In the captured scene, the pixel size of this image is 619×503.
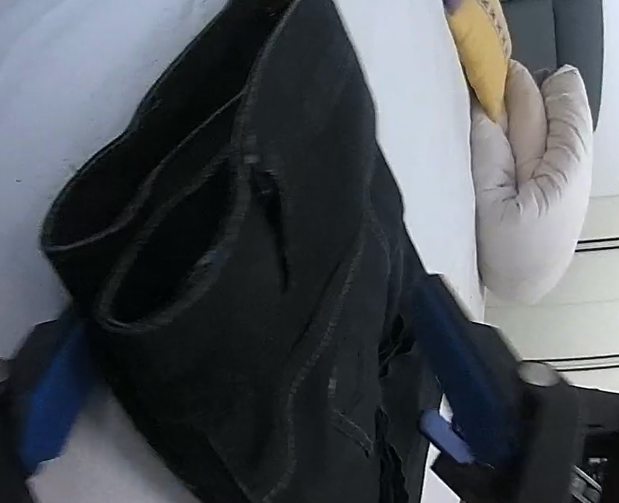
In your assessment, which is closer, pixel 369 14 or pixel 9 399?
pixel 9 399

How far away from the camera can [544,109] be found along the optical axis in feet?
4.535

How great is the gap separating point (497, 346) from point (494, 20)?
4.866 feet

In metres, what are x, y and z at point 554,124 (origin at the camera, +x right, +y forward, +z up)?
(0.815, 1.315, 0.376)

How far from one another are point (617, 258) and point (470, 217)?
1.993 metres

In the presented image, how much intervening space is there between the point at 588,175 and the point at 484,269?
0.478m

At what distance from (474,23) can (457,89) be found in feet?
0.990

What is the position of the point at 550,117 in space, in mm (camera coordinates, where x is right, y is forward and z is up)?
(815, 1335, 404)

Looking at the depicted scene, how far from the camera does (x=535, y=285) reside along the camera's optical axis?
4.892 feet

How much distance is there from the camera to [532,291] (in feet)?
5.020

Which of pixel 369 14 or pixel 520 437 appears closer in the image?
pixel 520 437

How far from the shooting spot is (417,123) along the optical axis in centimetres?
56.8

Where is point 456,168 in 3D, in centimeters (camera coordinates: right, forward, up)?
(32.3, 95.2, 17.1)

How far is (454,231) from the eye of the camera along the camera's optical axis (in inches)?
34.03

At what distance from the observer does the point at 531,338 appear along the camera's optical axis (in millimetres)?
2464

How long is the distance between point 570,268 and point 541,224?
5.370 ft

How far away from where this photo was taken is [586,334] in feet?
7.686

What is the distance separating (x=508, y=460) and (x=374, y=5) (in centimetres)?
43.7

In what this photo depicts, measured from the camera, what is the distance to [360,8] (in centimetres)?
36.0

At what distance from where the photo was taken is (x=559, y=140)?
1262mm
